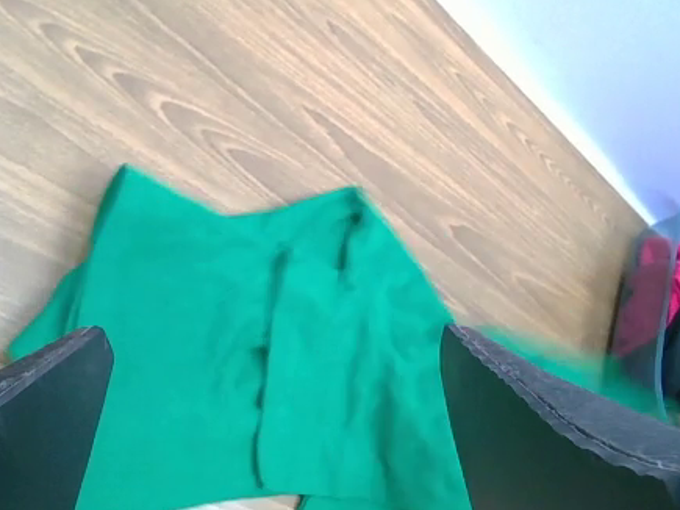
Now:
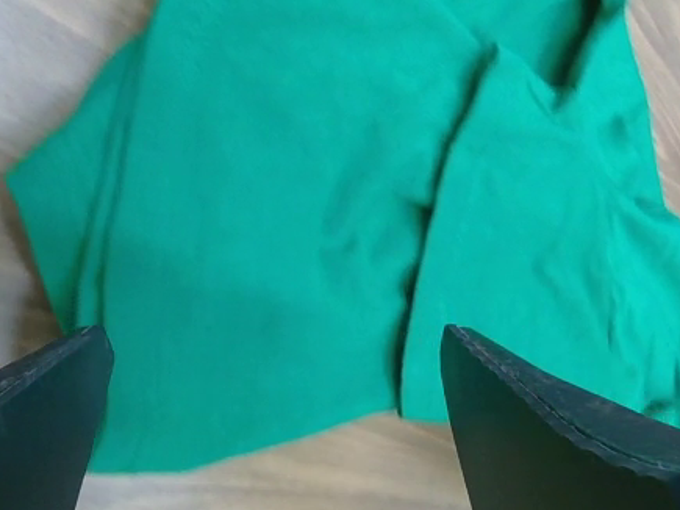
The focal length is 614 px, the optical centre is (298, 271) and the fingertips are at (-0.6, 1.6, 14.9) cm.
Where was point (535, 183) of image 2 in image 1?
[336, 328]
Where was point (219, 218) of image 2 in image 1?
[137, 356]
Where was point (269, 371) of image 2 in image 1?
[176, 452]
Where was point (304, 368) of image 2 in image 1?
[198, 452]
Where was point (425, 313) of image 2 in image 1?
[271, 418]
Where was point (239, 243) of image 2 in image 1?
[151, 371]
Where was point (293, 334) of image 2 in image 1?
[190, 429]
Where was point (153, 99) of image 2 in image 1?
[93, 292]
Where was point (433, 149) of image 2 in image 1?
[263, 313]
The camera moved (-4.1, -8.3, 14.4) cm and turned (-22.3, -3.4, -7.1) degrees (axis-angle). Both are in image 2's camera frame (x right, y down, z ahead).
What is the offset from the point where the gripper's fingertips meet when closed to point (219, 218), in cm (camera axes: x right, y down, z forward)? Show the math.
Same point in image 1: (137, 356)
Lens distortion: small
Without the rotation = (137, 356) rotated by (22.3, 3.4, 7.1) degrees = (177, 95)
Parallax in y = 95 − 218 = -123 px
Pixels from centre = 95 − 271 = -176 px
Depth = (focal length × move down − pixels from centre × move ahead) ÷ parallax = (614 × (-8.3) − (-176) × 14.4) ÷ (-123) = (-5096.2 − (-2534.4)) ÷ (-123) = -2561.8 ÷ (-123) = 20.8 cm
Right of the camera = (x − centre x) × depth ÷ focal length = (219 − 298) × 20.8 ÷ 614 = -2.7 cm
Down from the camera = (y − centre y) × depth ÷ focal length = (218 − 271) × 20.8 ÷ 614 = -1.8 cm
Offset = (right, down, depth) − fingertips = (-2.7, -1.8, 20.8) − (-0.6, 1.6, 14.9) = (-2.1, -3.4, 5.9) cm
Between the fingers? no
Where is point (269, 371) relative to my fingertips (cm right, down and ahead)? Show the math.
Same point in image 1: (176, 452)
Lens distortion: small
Without the rotation = (176, 452) rotated by (22.3, 3.4, 7.1) degrees = (211, 194)
Parallax in y = 194 − 371 = -177 px
Pixels from centre = 194 − 271 = -77 px
Depth = (focal length × move down − pixels from centre × move ahead) ÷ parallax = (614 × (-8.3) − (-77) × 14.4) ÷ (-177) = (-5096.2 − (-1108.8)) ÷ (-177) = -3987.4 ÷ (-177) = 22.5 cm
Right of the camera = (x − centre x) × depth ÷ focal length = (269 − 298) × 22.5 ÷ 614 = -1.1 cm
Down from the camera = (y − centre y) × depth ÷ focal length = (371 − 271) × 22.5 ÷ 614 = 3.7 cm
Offset = (right, down, depth) − fingertips = (-1.1, 3.7, 22.5) − (-0.6, 1.6, 14.9) = (-0.5, 2.1, 7.6) cm
Between the fingers? no
